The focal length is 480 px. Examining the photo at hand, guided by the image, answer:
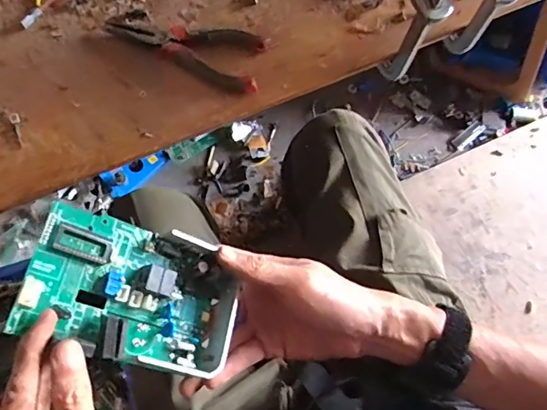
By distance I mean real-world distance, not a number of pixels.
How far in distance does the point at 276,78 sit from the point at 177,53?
9.5cm

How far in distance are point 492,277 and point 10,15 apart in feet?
3.419

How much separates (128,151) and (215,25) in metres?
0.154

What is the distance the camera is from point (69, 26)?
1.513 ft

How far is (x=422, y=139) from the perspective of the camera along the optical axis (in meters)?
1.237

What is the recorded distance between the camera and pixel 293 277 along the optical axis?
33.9 cm

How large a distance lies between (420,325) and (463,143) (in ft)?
3.157

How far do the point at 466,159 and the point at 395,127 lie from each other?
18.9cm

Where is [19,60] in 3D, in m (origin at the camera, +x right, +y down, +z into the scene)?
(-0.242, -0.138, 0.448)

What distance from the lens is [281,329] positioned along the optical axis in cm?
37.9

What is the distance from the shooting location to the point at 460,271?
3.649ft

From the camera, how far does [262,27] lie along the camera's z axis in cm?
47.0

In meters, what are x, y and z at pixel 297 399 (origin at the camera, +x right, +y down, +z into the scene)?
(0.024, 0.194, 0.477)

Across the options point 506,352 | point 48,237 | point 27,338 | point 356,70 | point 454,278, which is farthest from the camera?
point 454,278

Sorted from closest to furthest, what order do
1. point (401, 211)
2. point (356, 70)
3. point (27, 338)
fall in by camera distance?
point (27, 338) < point (356, 70) < point (401, 211)

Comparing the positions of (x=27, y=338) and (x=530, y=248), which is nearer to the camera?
(x=27, y=338)

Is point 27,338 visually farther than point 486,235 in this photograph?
No

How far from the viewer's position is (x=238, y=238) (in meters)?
1.157

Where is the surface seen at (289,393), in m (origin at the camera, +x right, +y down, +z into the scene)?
(0.016, 0.190, 0.481)

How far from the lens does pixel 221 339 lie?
33.9 centimetres

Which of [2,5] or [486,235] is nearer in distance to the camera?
[2,5]

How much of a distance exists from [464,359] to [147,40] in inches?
15.24

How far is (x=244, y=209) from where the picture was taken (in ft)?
3.806
